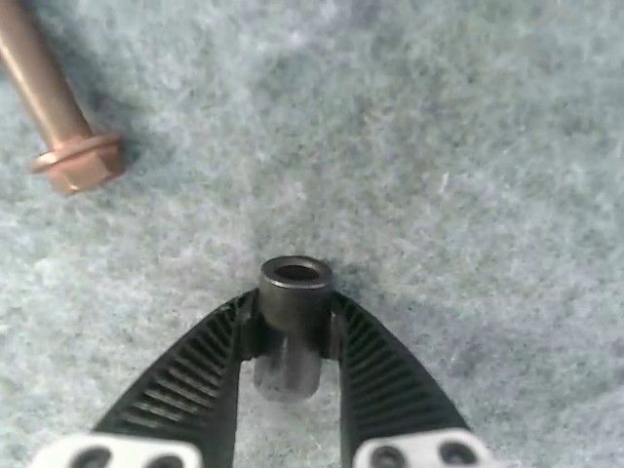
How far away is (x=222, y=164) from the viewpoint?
0.345 feet

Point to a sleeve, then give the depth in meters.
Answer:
(294, 293), 0.101 meters

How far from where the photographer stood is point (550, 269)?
0.378 feet

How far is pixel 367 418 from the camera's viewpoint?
0.08 m

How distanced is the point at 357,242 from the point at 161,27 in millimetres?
66

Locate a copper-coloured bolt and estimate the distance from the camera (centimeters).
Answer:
(54, 97), 9.1 centimeters

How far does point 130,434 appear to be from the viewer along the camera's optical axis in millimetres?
77

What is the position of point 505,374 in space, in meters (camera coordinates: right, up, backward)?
(0.057, -0.041, -0.127)

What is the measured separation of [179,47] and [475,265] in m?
0.09

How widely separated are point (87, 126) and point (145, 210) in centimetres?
2.4

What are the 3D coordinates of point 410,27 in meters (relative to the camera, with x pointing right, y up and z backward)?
(0.022, 0.043, -0.094)

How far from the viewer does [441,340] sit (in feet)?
0.40

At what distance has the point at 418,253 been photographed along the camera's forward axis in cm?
11.3

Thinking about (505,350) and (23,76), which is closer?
(23,76)

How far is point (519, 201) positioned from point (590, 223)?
2.0cm

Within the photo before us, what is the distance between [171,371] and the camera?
0.09 m

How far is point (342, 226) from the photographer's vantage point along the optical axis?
11.1 centimetres
